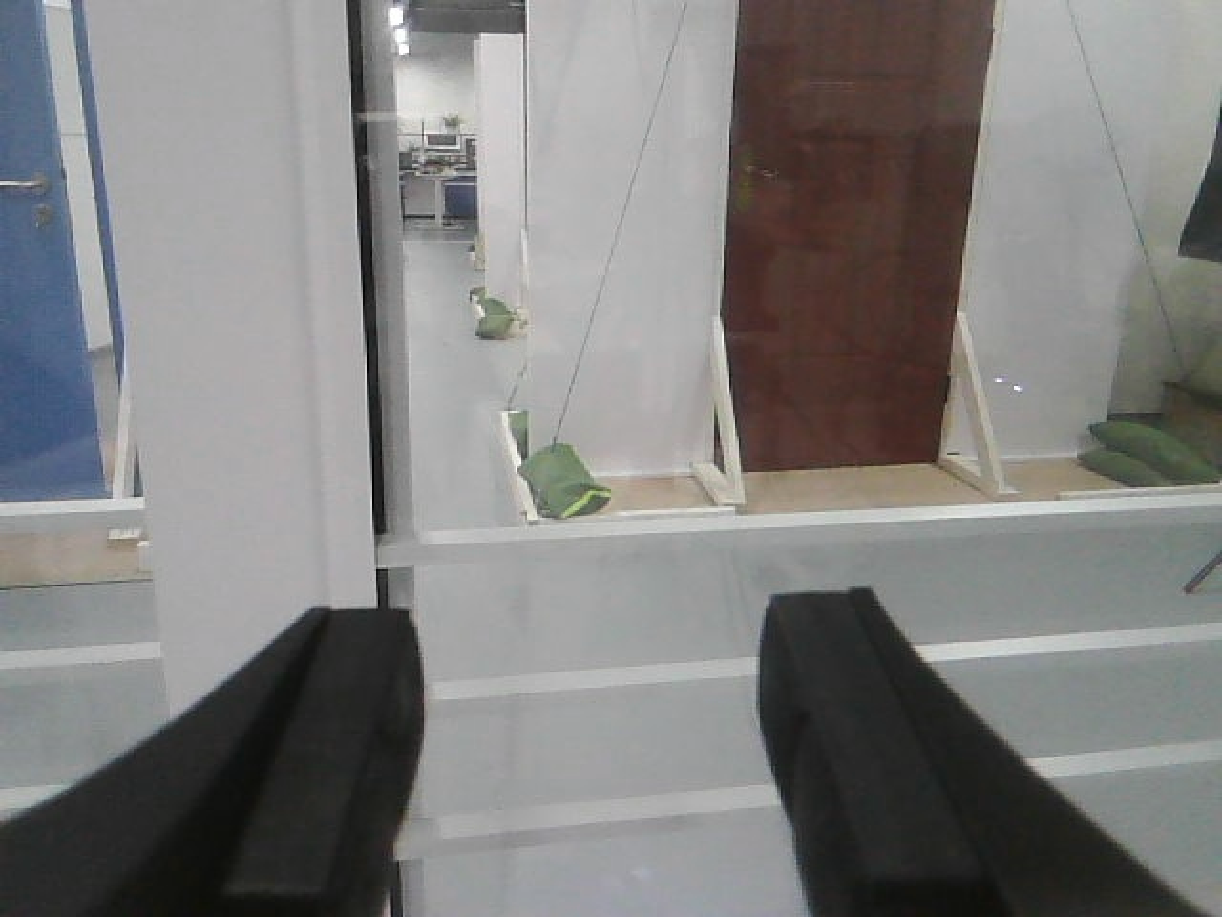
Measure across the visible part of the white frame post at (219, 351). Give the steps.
Real size: about 8.3 cm
Opposite edges: (129, 357), (363, 342)
Size in the image = sqrt((363 - 129)^2 + (357 - 342)^2) = 234 px
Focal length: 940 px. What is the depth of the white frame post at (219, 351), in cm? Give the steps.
Distance = focal length * real size / size in the image = 940 * 8.3 / 234 = 33.3 cm
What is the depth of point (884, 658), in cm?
10.1
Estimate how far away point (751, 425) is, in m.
0.40
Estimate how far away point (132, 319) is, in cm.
33.7
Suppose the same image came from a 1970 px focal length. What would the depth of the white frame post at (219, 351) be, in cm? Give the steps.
Distance = focal length * real size / size in the image = 1970 * 8.3 / 234 = 69.9 cm
